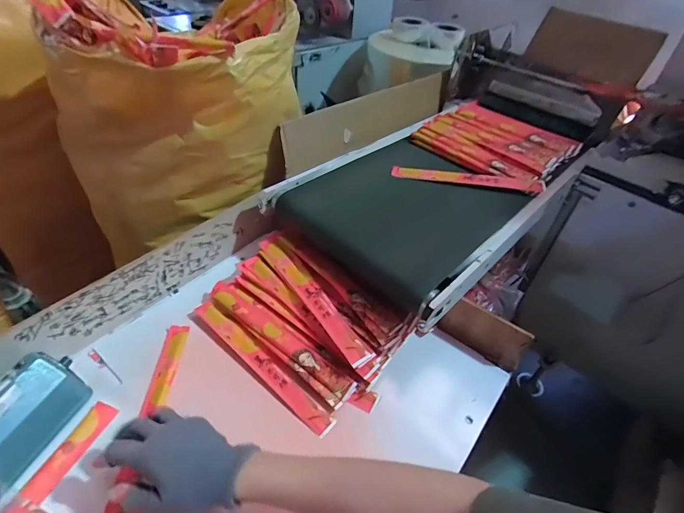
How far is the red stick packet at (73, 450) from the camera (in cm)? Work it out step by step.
Edge pixels: (109, 405), (18, 512)
Physical span ≈ 16.5 cm
Span in pixels = √((109 − 18)² + (512 − 405)²) = 140 px
Focal length ≈ 380 px
Depth = focal length × physical span / span in pixels = 380 × 16.5 / 140 = 44.8 cm
